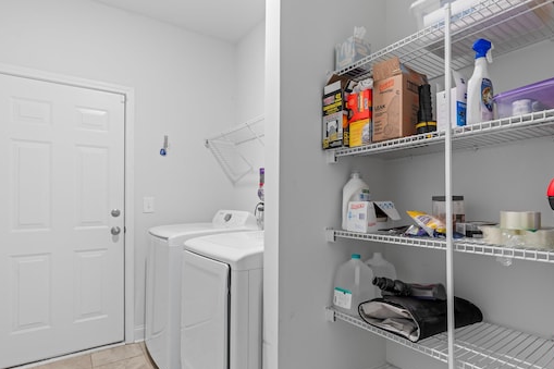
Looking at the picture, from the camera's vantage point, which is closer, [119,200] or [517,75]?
[517,75]

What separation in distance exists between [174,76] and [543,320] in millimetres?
3130

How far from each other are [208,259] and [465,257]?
1.13 m

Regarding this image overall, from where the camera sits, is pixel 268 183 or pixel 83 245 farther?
pixel 83 245

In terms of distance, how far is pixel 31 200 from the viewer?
8.41 feet

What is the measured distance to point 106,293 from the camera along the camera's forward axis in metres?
2.77

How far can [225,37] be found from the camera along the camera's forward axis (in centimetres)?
336

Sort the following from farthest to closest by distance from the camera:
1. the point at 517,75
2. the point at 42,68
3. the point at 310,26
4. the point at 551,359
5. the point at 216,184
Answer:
the point at 216,184 > the point at 42,68 > the point at 310,26 > the point at 517,75 > the point at 551,359

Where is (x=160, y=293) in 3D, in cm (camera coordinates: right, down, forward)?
(-76, 72, 226)

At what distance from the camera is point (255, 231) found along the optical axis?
233 cm

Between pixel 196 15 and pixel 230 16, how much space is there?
0.94 feet

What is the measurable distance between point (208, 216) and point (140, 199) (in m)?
0.62

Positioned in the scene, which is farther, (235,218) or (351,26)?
(235,218)

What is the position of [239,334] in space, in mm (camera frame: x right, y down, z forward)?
(-151, 625, 1391)

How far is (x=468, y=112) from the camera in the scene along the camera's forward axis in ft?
3.28

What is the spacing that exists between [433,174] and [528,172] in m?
0.37

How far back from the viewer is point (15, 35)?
2579 mm

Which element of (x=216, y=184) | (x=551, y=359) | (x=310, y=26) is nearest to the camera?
(x=551, y=359)

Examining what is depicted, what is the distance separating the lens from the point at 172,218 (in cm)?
309

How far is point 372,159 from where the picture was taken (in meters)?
1.61

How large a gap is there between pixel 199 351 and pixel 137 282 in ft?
4.92

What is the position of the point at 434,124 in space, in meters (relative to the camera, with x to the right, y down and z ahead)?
(0.55, -0.21, 1.15)

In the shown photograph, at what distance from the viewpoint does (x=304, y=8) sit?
142 centimetres
